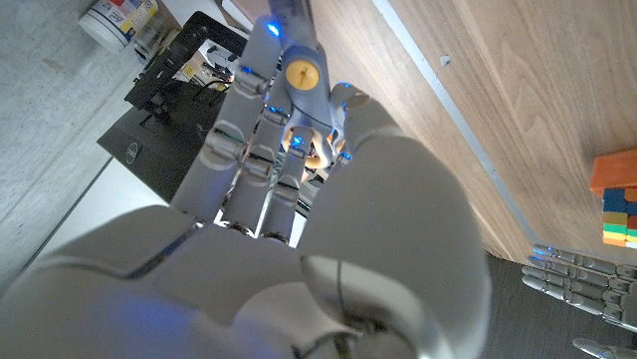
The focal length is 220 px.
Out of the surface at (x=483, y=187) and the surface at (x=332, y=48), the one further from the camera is the surface at (x=483, y=187).
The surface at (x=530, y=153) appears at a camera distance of 411 mm.
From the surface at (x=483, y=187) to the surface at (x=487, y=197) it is 50 mm.
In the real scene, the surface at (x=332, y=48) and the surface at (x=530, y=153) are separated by 416 mm, point to point.
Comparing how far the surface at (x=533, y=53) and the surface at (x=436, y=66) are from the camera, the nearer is the surface at (x=533, y=53).
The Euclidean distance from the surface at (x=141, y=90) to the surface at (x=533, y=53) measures 842 mm.
